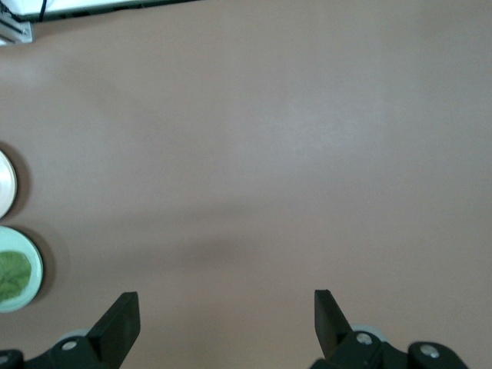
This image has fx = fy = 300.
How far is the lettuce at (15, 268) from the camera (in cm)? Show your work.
True span ≈ 10.4 cm
Edges: (15, 251), (15, 296)
Span in pixels = 296 - 251 = 45 px
Depth = focal length × true span / span in pixels = 300 × 10.4 / 45 = 69.3 cm
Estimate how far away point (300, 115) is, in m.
0.632
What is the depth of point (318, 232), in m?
0.647
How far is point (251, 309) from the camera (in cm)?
66.9
